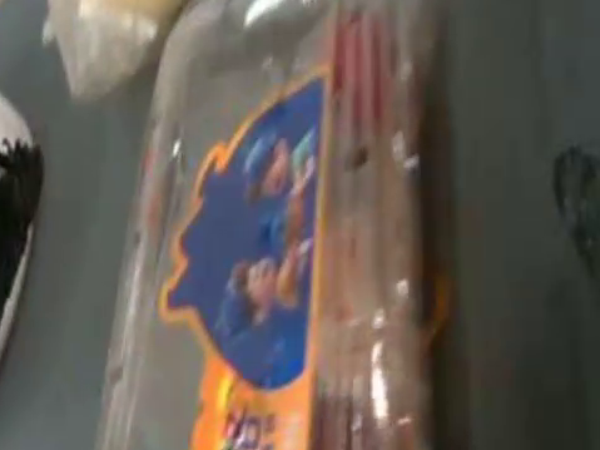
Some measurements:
Is the point at (355, 67) at less than 3 inches from the camera? No
am i right that the point at (300, 221) is further from camera than the point at (288, 65) No
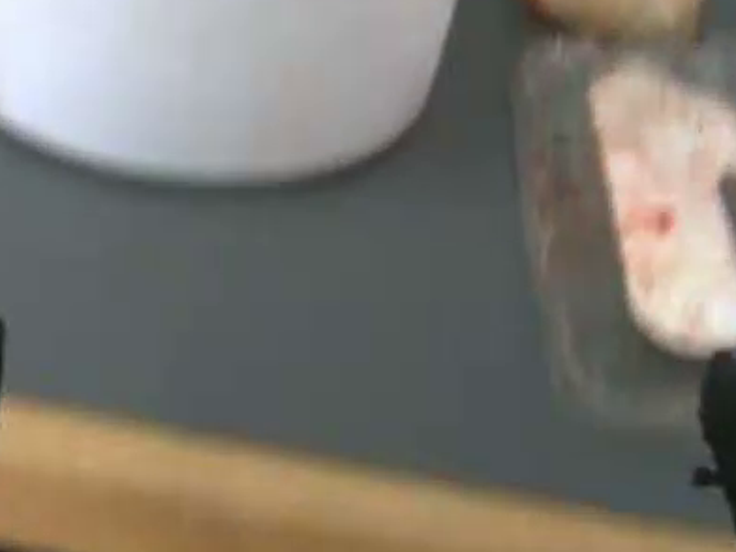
Is the point at (113, 543) at less than 4 inches from the camera? No
am i right that the point at (485, 59) is further from camera than the point at (419, 252) Yes
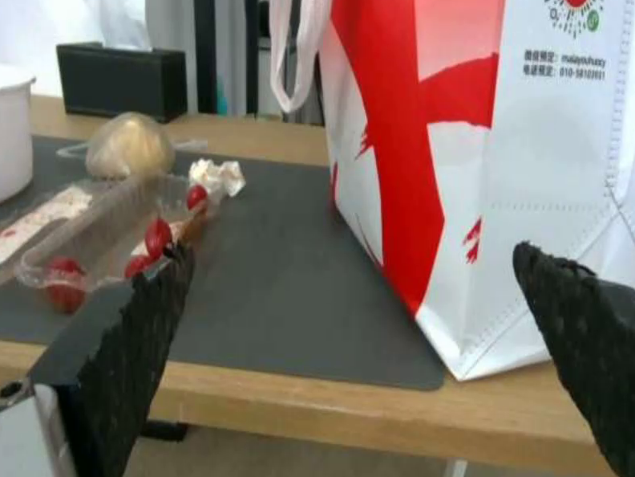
Is the point at (109, 162) at less than 10 inches from the camera? No
am i right that the point at (21, 271) is further from camera than the point at (56, 457) Yes
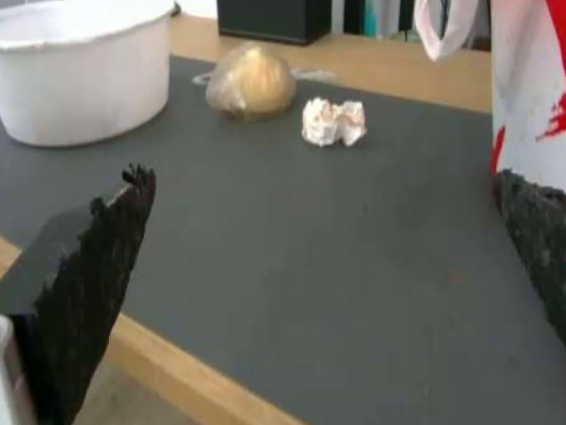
Is the point at (199, 399) at less than 20 inches from the camera? Yes
am i right that the point at (91, 273) is further from camera than the point at (51, 86) No
